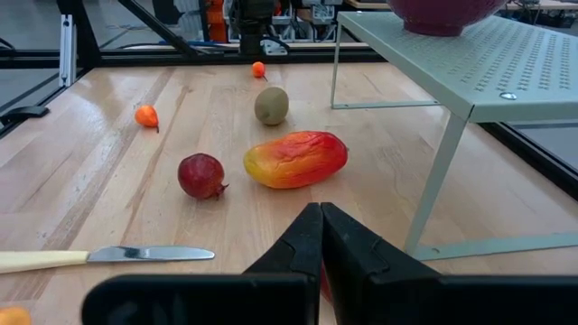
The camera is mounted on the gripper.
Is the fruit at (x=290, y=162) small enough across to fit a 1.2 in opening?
No.

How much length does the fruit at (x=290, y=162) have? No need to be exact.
Roughly 5 in.

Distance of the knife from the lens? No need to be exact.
Roughly 10 in.

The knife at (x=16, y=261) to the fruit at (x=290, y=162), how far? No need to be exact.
Roughly 10 in.

